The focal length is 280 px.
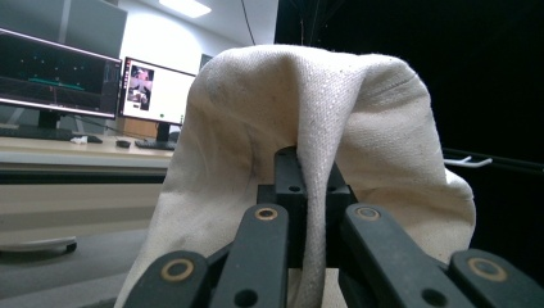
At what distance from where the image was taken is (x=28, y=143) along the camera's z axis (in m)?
1.155

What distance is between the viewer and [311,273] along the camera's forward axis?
0.081 m

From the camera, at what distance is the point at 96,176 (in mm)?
1017

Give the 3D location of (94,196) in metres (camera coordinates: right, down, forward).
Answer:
(-0.822, 0.198, 1.278)

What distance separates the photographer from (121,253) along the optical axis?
172.9 centimetres

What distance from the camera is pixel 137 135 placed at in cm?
186.4

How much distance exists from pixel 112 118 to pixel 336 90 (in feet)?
5.795

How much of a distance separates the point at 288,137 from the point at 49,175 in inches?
43.43

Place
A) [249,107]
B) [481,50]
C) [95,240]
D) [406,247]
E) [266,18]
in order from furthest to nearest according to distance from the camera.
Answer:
[266,18] > [95,240] > [481,50] > [249,107] > [406,247]

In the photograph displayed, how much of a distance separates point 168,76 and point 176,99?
147 mm

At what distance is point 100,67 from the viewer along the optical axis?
1.497 meters

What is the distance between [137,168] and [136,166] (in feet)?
0.062

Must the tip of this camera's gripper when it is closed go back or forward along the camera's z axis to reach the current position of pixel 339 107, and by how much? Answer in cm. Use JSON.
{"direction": "back", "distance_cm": 2.5}

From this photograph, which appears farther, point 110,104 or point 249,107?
point 110,104

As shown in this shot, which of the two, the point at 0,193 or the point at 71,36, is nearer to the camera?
the point at 0,193

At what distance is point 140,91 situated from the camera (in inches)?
64.28

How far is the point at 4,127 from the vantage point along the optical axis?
126.4 cm

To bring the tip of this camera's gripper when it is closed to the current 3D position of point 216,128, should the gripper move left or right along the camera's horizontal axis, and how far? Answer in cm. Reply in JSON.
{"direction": "left", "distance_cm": 3.9}

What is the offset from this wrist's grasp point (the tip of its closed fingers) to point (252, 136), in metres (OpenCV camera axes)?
(-0.020, -0.016, 0.027)

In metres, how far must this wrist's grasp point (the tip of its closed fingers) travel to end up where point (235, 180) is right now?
0.053

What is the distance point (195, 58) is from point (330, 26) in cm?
318.7

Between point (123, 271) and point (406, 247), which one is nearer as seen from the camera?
point (406, 247)

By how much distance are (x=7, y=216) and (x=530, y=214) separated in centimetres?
190.5

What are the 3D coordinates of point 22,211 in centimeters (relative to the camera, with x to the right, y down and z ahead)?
(-101.7, 23.2, 112.5)

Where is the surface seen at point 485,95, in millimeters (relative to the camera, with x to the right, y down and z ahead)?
(790, -217, 1022)

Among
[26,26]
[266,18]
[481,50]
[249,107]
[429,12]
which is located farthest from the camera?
[266,18]

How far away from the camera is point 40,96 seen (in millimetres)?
1363
